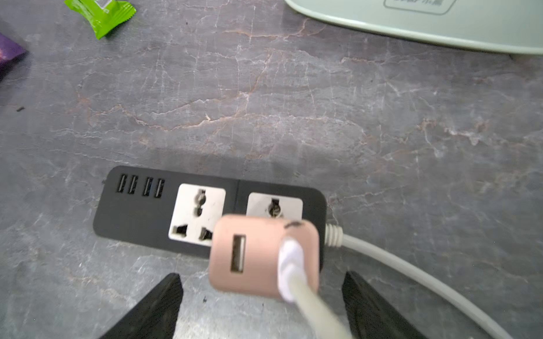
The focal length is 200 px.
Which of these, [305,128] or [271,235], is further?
[305,128]

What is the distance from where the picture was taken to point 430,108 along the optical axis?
0.503 ft

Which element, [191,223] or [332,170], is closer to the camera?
[191,223]

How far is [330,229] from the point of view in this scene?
0.126m

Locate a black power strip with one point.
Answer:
(140, 213)

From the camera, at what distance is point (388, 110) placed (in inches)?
6.19

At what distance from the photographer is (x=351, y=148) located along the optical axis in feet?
0.504

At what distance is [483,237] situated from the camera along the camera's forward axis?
0.424 feet

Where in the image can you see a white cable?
(288,261)

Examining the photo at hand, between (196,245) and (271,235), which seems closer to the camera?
(271,235)

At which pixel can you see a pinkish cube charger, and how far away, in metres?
(263, 256), 0.068 metres

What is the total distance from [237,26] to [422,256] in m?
0.240

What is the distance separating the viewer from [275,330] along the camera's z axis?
13.0 centimetres

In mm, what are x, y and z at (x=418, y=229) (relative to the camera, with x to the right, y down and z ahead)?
(97, 37, 135)

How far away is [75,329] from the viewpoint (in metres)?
0.146

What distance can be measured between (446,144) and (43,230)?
0.344m

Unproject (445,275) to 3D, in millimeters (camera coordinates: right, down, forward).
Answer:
(108, 62, 126)

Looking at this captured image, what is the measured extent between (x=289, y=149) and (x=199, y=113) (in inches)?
3.56

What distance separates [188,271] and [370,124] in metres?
0.176

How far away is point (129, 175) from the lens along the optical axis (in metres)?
0.138
